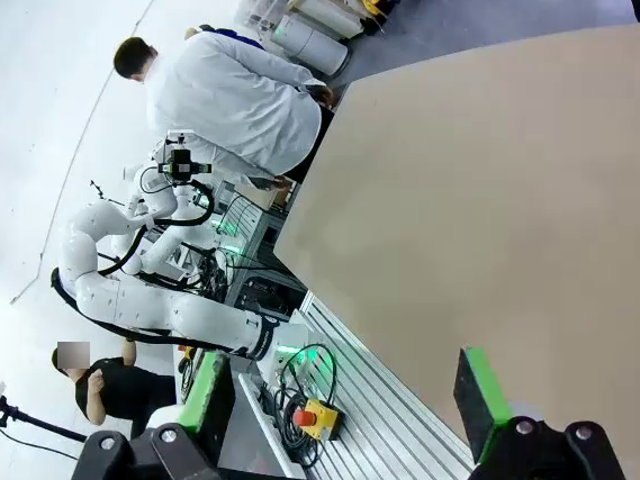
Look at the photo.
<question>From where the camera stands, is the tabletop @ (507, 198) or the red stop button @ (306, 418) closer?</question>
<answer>the tabletop</answer>
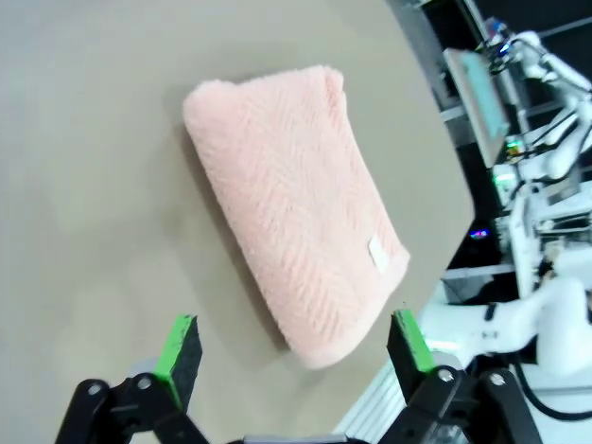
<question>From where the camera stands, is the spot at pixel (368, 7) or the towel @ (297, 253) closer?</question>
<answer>the towel @ (297, 253)</answer>
